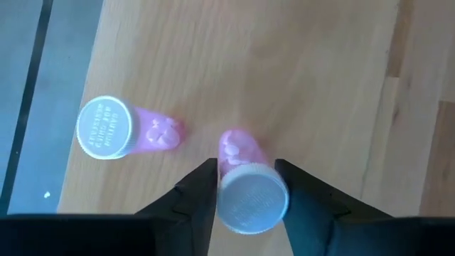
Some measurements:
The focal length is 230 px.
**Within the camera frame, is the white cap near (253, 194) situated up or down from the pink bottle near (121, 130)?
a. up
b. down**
b.

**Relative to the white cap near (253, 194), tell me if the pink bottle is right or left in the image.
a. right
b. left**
b.

